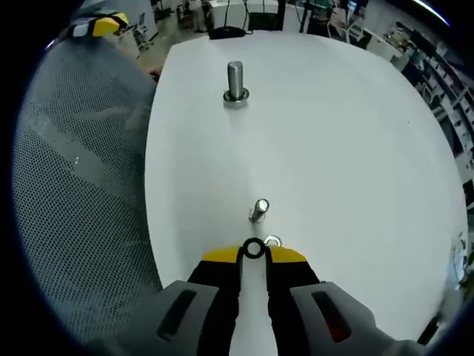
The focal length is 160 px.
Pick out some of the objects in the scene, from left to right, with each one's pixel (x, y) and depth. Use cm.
1. silver metal washer: [229, 102]; 20.2 cm
2. silver metal bolt: [237, 95]; 19.6 cm

